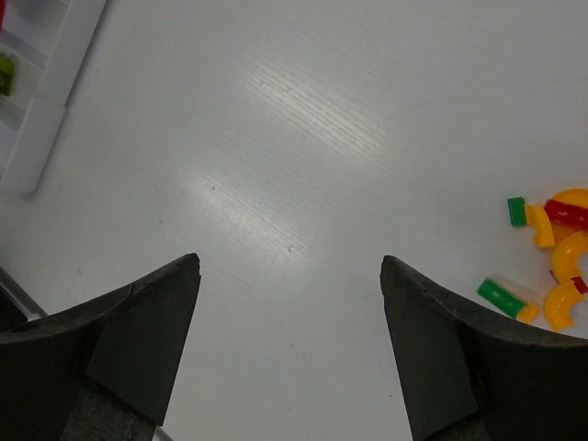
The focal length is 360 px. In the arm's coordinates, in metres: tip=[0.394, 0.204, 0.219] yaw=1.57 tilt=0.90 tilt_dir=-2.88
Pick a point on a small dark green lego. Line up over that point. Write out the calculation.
Small dark green lego: at (515, 202)
Where the gripper would land: (365, 234)
Gap right in the picture ≈ 0.125 m
Gap up in the picture ≈ 0.029 m
Picture right, in the arm's axes = (cos(yaw), sin(yaw)) = (cos(1.57), sin(1.57)) = (0.001, 1.000)
Picture up, in the arm's axes = (-sin(yaw), cos(yaw)) = (-1.000, 0.001)
Move = gap right × picture right + gap up × picture up = 0.125 × (0.001, 1.000) + 0.029 × (-1.000, 0.001) = (-0.029, 0.125) m
Target = tip + move = (0.394, 0.204) + (-0.029, 0.125) = (0.365, 0.329) m
Length of the move = √((-0.029)² + 0.125²) = 0.128 m
Already lined up (within 0.02 m)? 0.128 ≥ 0.02, so no
